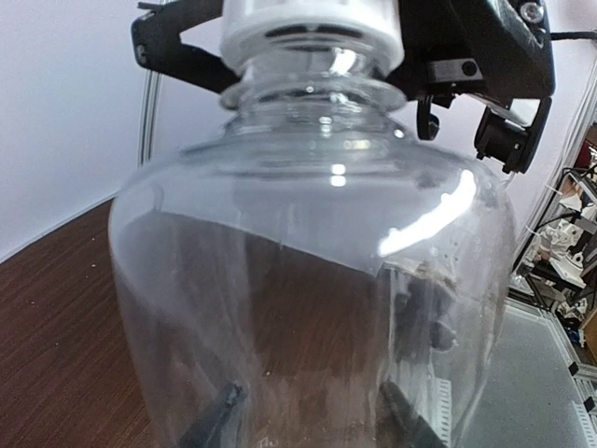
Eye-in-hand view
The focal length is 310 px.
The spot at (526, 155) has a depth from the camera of 37 centimetres.
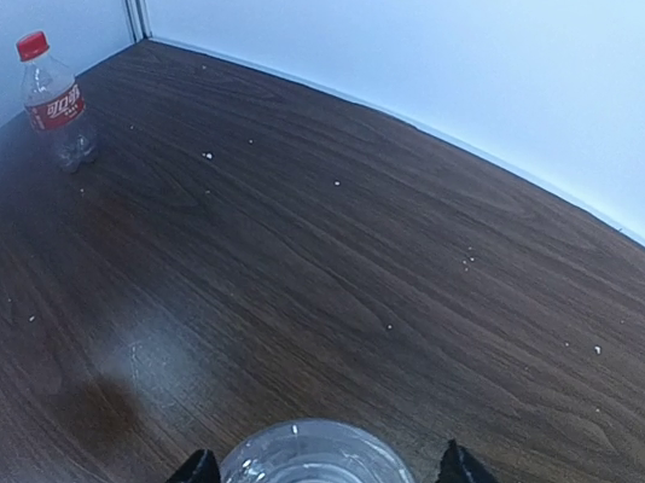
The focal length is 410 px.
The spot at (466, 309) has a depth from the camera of 30 centimetres.
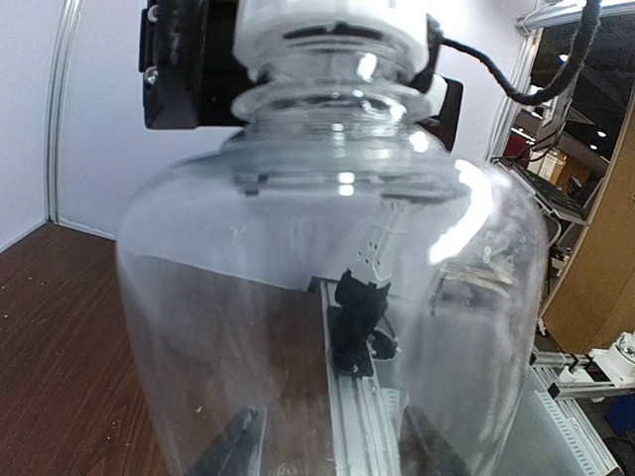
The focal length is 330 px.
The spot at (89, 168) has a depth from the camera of 64 centimetres.
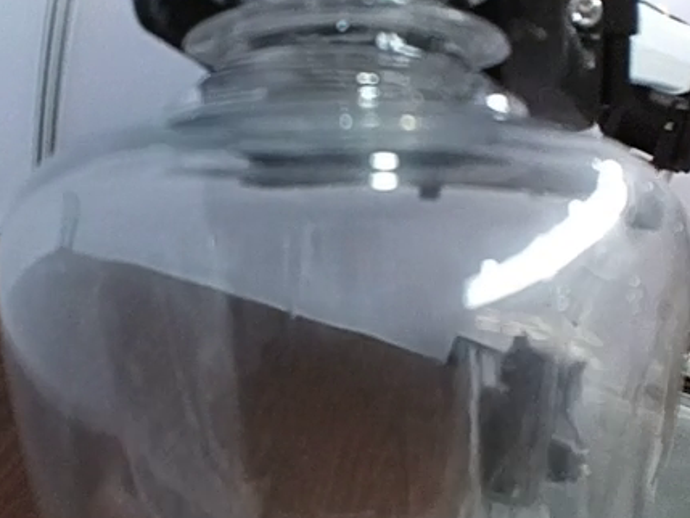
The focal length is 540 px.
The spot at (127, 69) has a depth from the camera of 72 centimetres.
